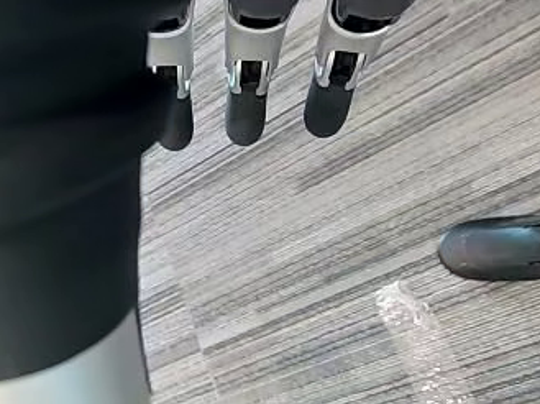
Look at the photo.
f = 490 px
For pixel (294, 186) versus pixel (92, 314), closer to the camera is pixel (92, 314).
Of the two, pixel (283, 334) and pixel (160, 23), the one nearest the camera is pixel (160, 23).
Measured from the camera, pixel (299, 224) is 0.653 meters away.
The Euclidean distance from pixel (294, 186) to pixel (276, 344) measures 0.207 meters.
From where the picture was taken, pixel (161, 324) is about 0.725 meters away.
